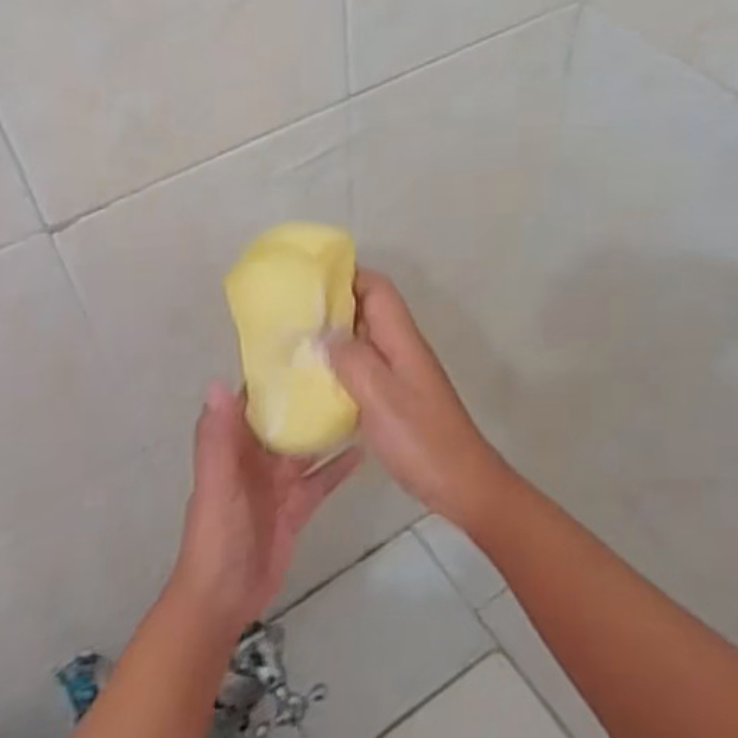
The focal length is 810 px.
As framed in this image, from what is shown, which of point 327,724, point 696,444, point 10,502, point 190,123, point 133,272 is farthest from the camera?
point 327,724

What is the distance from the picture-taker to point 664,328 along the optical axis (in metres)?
0.648

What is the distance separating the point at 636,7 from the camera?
1.704ft

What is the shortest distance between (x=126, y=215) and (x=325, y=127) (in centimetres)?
13.7

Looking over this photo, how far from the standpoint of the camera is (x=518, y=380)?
2.454 feet

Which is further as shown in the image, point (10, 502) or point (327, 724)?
point (327, 724)

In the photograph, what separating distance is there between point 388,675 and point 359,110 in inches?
29.82

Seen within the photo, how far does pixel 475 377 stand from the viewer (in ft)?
2.497

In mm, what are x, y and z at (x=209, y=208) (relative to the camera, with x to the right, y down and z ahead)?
(-100, -101, 497)

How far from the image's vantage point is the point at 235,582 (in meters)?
0.429

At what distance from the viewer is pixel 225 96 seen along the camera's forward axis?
0.441m

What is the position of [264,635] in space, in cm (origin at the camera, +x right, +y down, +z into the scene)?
(-10.5, 26.1, 84.4)

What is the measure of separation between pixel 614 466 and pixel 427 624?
435 mm

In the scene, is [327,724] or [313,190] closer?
[313,190]

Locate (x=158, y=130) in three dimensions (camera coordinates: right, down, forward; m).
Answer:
(-0.116, -0.132, 0.433)

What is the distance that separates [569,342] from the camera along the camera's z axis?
0.707 m

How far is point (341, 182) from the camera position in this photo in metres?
0.553

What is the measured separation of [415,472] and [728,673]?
16.4 cm

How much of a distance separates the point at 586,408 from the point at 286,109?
1.309 ft

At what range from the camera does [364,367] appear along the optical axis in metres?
0.397

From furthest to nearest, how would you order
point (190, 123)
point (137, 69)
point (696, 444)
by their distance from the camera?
1. point (696, 444)
2. point (190, 123)
3. point (137, 69)

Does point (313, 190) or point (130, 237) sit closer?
point (130, 237)

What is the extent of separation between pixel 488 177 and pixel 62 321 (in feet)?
1.148
